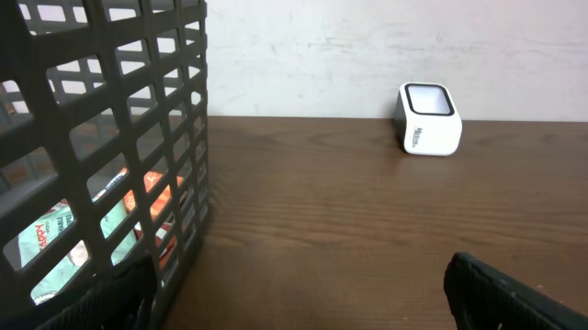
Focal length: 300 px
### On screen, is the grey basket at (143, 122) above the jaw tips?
Yes

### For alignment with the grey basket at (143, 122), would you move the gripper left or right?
Left

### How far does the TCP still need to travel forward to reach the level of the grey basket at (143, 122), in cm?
8.4 centimeters

